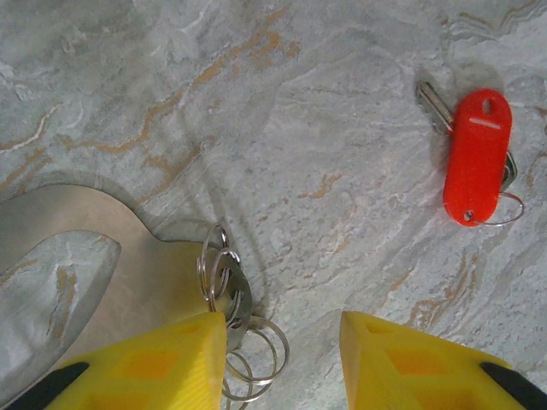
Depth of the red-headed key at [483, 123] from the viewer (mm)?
117 mm
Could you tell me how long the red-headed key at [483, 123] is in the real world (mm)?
49 mm
